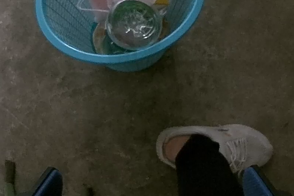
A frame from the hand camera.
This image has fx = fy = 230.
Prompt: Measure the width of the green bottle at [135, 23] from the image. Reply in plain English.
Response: Close to 7.1 centimeters.

